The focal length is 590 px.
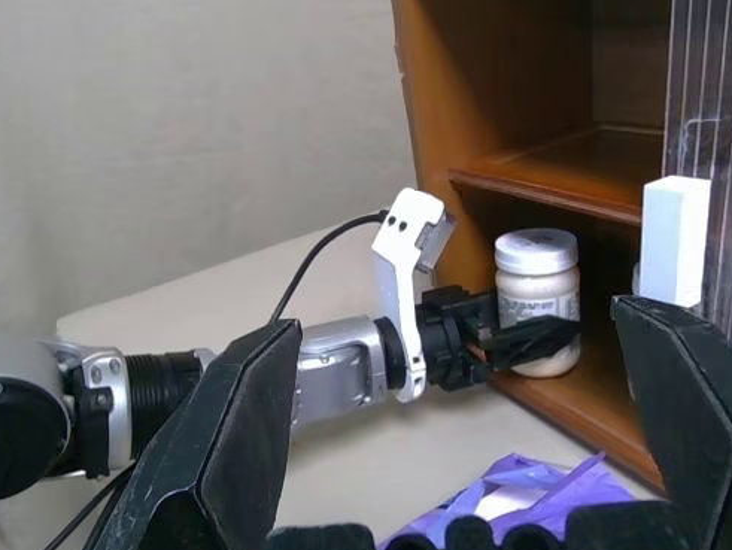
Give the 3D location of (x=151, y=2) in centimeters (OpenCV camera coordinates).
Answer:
(-27.3, -34.8, 75.9)

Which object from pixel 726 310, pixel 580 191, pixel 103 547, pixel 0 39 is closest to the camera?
pixel 103 547

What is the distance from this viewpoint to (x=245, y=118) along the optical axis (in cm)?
84.5

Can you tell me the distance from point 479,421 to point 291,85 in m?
0.608

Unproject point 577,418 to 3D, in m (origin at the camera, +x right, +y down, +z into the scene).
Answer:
(0.144, 0.097, 0.392)

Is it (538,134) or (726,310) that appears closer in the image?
(726,310)

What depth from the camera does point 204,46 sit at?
0.800 metres

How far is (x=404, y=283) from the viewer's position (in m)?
0.377

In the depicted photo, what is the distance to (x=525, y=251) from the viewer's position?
40.7cm

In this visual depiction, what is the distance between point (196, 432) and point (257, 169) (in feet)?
2.711

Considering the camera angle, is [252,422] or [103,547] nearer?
[103,547]

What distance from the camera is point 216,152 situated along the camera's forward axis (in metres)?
0.842

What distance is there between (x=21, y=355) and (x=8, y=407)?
0.104 ft

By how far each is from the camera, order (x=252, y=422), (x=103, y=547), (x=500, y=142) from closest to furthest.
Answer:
(x=103, y=547)
(x=252, y=422)
(x=500, y=142)

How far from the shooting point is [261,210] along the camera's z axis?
0.890m

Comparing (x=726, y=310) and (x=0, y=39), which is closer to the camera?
(x=726, y=310)

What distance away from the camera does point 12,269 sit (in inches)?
30.39

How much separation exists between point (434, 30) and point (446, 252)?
0.550ft

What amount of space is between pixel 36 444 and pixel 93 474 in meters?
0.044

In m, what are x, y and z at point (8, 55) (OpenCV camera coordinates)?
(-0.424, -0.260, 0.709)

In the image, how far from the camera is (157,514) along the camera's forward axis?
6.5cm

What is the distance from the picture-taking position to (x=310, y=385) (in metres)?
0.367

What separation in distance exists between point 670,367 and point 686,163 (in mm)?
227
